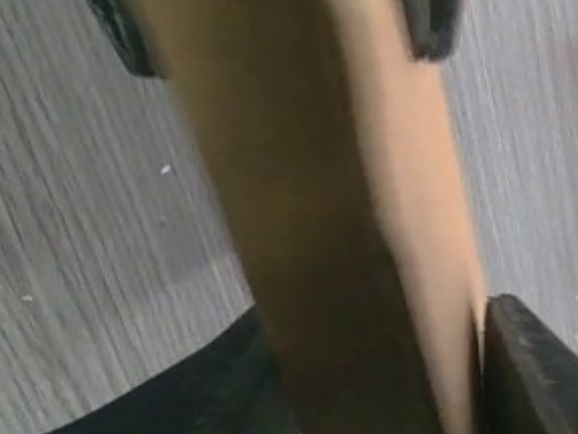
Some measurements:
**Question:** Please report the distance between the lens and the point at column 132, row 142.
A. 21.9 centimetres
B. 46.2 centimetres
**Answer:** A

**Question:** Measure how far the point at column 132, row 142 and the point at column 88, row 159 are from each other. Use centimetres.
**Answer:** 1.3 centimetres

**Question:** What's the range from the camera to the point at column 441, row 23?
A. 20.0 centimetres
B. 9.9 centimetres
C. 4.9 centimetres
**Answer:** B

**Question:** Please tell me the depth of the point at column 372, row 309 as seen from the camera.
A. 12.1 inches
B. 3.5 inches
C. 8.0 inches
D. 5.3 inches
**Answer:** B

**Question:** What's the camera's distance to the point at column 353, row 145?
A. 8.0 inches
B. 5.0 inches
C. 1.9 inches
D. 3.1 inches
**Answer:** D

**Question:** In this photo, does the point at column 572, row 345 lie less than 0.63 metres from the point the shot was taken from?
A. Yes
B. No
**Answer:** A

